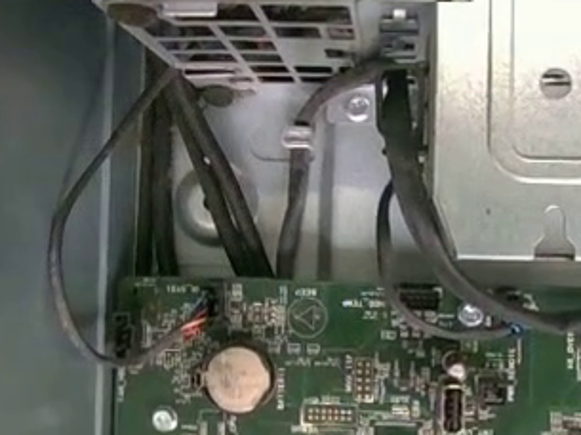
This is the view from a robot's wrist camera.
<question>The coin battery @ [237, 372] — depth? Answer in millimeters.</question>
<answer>229</answer>
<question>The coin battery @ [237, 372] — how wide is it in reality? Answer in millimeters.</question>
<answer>22</answer>
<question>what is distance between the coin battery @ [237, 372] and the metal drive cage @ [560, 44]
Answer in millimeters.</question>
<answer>136</answer>
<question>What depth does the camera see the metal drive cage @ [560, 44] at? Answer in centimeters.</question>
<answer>15.2</answer>
